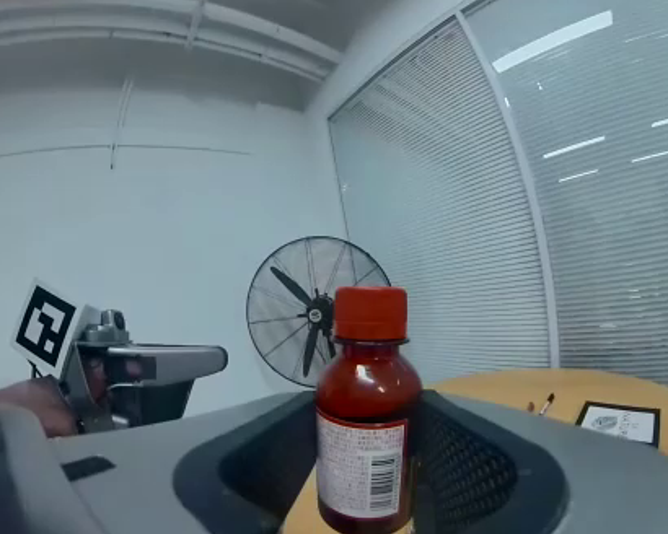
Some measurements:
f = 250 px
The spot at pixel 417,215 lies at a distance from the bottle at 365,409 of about 1168 mm.
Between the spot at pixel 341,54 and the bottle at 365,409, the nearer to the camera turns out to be the bottle at 365,409.
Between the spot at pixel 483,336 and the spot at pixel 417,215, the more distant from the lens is the spot at pixel 417,215.
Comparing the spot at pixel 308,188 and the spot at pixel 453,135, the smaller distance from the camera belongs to the spot at pixel 453,135.
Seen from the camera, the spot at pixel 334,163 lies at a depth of 1602 mm.
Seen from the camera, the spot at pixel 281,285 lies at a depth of 1219 mm.
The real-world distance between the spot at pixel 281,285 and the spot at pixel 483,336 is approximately 974 mm.
